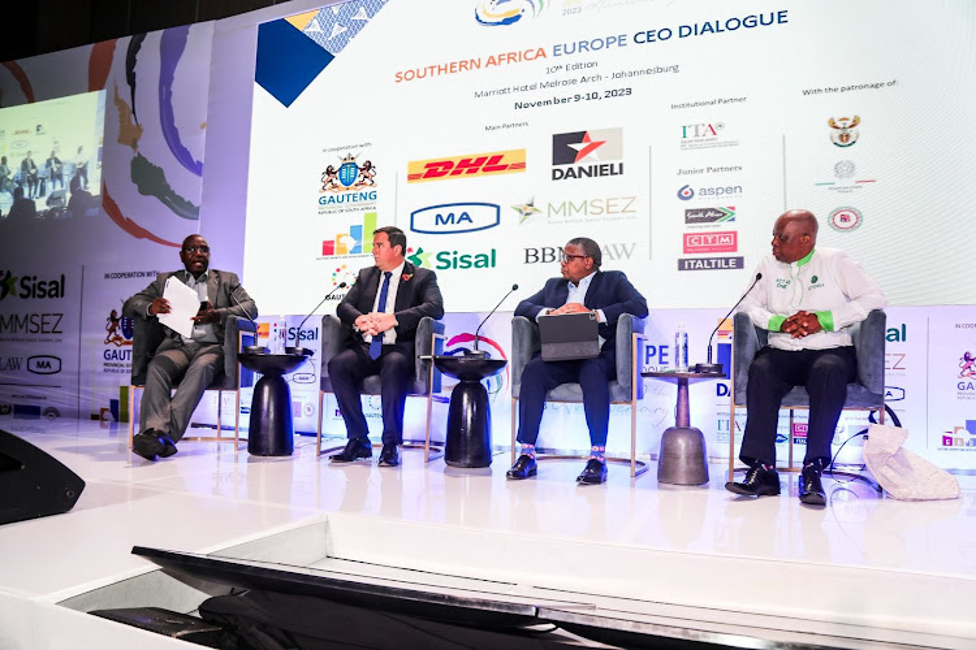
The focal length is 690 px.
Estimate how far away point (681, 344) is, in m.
3.908
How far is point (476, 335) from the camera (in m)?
3.295
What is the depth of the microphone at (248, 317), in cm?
388.2
